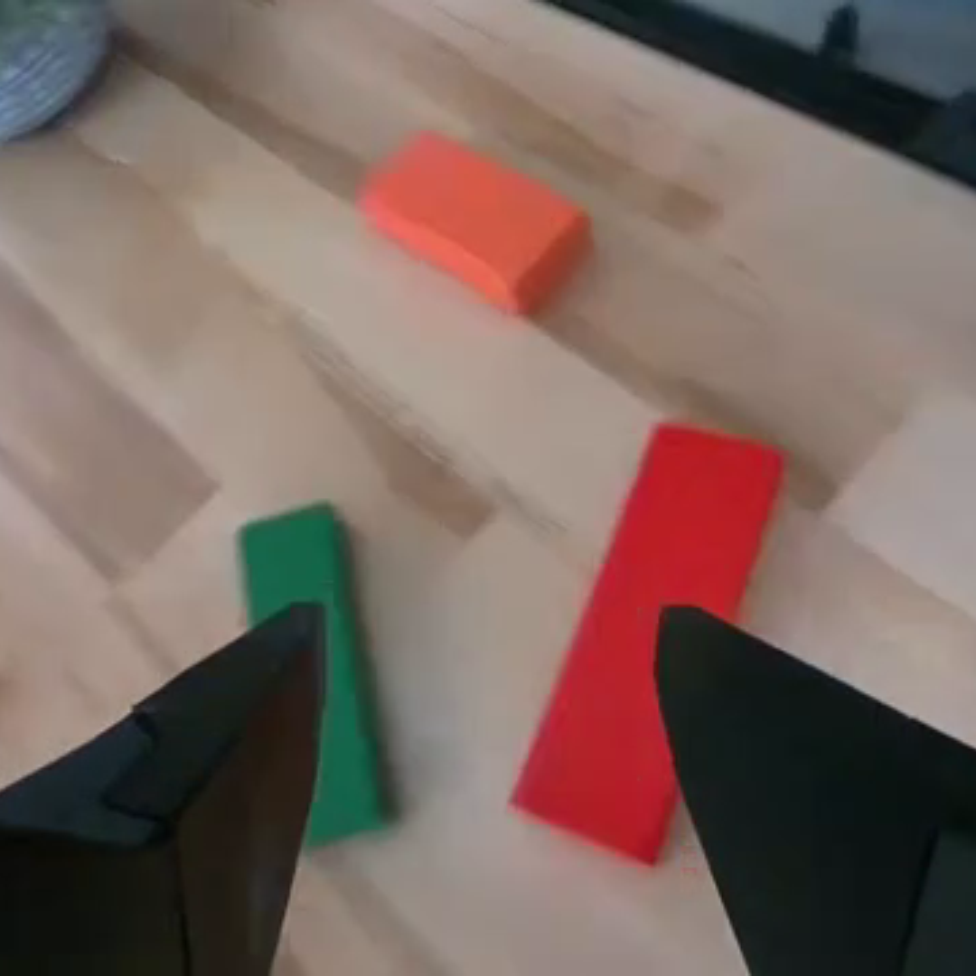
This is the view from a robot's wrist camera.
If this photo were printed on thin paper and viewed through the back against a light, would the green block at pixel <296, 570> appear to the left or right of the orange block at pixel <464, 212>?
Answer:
right
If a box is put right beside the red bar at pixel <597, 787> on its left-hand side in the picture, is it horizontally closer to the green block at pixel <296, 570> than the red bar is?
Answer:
yes
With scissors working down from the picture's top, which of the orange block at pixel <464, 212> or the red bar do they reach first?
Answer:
the orange block
